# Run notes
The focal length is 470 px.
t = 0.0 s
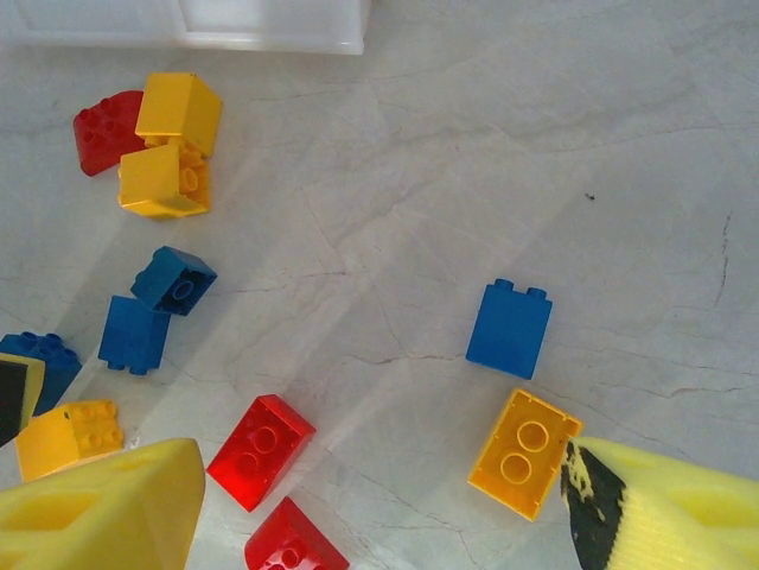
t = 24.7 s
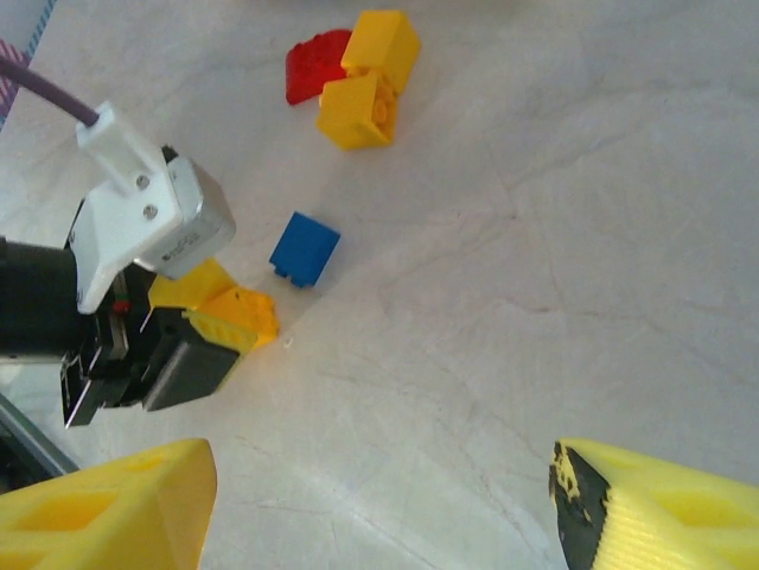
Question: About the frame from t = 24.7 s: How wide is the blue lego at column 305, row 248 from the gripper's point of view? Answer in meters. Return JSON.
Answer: {"estimate_m": 0.035}

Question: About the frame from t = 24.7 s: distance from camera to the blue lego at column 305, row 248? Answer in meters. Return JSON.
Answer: {"estimate_m": 0.297}

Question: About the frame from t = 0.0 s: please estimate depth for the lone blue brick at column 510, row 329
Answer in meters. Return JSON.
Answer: {"estimate_m": 0.220}

